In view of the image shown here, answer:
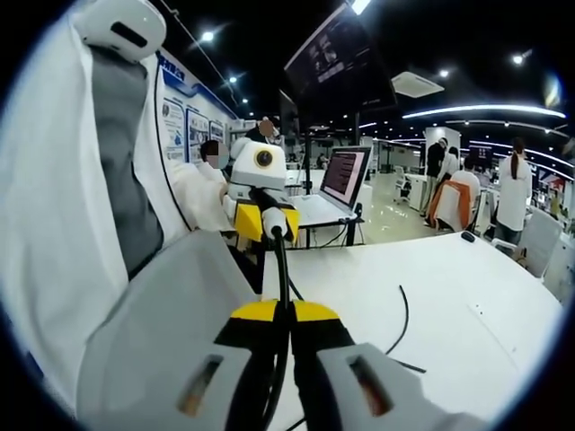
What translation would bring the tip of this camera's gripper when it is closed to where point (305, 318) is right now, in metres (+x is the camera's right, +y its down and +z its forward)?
(0.005, -0.009, -0.039)

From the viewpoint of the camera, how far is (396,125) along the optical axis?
451.5 centimetres

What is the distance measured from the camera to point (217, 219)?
332 millimetres

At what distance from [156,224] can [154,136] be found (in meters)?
0.152

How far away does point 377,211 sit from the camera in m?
3.539

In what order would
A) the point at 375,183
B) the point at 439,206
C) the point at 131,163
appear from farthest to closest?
the point at 375,183
the point at 439,206
the point at 131,163

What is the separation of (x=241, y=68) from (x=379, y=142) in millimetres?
4269

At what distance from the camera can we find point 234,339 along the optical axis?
6.2cm

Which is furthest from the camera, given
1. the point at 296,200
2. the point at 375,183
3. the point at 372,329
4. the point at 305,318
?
the point at 375,183

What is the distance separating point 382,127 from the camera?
469.6 cm

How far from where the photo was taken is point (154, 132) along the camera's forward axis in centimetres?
24.1

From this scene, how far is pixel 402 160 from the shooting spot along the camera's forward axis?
15.397ft

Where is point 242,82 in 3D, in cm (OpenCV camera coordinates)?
(-93.4, -272.6, 308.5)

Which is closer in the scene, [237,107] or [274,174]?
[274,174]

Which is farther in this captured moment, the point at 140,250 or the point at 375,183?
the point at 375,183

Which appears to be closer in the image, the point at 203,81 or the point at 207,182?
the point at 207,182

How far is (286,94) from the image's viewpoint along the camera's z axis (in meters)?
1.326

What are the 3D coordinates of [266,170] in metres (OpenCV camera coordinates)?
(-0.028, -0.058, 0.238)

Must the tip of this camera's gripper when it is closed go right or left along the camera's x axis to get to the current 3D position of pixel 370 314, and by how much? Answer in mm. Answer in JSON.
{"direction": "right", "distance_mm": 197}

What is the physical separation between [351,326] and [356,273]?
219 millimetres

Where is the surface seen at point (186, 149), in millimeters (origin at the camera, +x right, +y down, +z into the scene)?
(-1387, -901, 2209)

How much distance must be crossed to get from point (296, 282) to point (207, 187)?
1.190 feet

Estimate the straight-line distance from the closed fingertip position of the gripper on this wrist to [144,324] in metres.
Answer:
0.199

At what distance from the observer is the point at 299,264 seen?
62.0 cm

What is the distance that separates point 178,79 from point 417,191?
468.2cm

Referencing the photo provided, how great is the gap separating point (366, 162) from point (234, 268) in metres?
0.510

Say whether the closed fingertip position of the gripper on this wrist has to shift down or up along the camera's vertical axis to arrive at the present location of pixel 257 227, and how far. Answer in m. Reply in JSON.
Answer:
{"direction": "up", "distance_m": 0.050}
